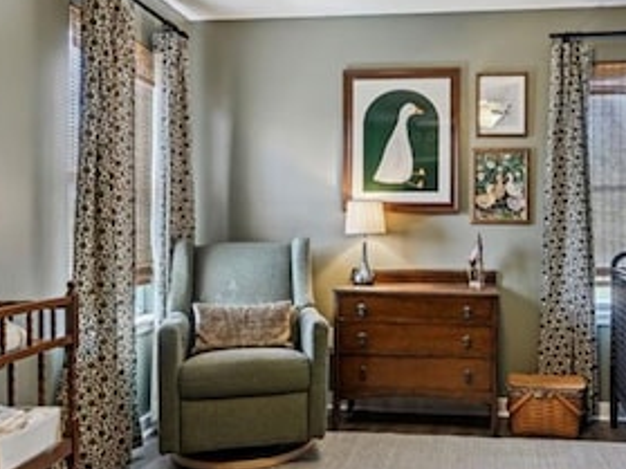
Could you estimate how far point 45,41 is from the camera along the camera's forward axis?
3.03 metres

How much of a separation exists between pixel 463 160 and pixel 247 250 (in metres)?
1.42

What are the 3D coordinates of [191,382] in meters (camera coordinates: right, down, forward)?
(-0.52, 0.67, 3.22)

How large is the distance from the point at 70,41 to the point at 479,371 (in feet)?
8.50

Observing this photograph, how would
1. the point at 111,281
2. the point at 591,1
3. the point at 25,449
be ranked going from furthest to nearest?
1. the point at 591,1
2. the point at 111,281
3. the point at 25,449

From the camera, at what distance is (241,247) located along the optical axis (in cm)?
398

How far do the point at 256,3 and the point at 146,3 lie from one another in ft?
2.03

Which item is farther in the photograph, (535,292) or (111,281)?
(535,292)

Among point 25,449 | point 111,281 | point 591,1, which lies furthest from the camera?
point 591,1

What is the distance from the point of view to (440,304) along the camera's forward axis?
373 cm

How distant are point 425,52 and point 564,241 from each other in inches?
57.7

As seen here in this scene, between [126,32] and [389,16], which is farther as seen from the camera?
[389,16]

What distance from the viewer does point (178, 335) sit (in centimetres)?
331

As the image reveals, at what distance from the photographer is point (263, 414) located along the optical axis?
3248mm

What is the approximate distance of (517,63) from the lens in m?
4.01

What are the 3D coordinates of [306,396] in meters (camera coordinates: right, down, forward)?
(-0.01, 0.77, 3.29)

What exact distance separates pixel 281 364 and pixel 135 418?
83 cm

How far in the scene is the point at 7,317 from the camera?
6.43ft

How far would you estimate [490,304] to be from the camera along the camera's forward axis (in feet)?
12.0

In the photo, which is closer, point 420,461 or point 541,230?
point 420,461

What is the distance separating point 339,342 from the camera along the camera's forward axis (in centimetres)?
391

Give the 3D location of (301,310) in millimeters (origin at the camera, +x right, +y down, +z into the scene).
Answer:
(-39, 416, 3743)

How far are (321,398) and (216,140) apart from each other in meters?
1.97
